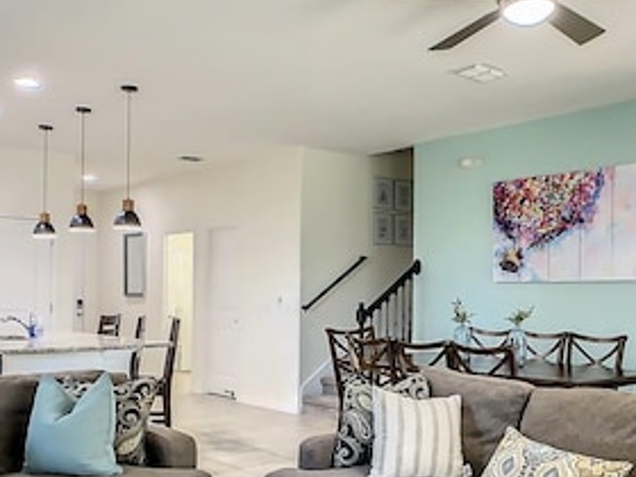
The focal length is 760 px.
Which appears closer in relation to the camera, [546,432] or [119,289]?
[546,432]

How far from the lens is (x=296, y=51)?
193 inches

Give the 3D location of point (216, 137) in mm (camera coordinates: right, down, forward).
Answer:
(-948, -955, 7770)

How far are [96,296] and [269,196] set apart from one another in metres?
4.85

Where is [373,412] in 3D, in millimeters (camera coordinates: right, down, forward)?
(242, 749, 3204)

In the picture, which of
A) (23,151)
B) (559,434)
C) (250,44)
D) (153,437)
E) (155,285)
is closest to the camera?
(559,434)

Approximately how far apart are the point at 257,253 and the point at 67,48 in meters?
4.02

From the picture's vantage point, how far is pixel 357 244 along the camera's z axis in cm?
865

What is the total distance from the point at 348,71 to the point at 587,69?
160cm

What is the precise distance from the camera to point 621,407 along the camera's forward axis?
104 inches

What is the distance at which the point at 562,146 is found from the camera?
6.33 meters

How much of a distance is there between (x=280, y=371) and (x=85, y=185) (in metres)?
4.56

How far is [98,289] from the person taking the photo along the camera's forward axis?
40.2 ft

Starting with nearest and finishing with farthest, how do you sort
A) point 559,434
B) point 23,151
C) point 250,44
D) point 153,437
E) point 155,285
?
point 559,434 → point 153,437 → point 250,44 → point 23,151 → point 155,285

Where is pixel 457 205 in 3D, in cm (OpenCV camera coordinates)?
(137, -31, 734)

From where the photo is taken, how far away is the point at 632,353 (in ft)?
18.4

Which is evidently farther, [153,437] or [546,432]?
[153,437]

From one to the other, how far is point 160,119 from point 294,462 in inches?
128

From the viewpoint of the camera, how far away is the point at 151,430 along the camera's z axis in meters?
3.70

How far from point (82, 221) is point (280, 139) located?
2116 millimetres

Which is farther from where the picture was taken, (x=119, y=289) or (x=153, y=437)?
(x=119, y=289)

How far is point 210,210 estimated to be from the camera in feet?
31.5

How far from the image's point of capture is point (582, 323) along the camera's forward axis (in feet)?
19.7
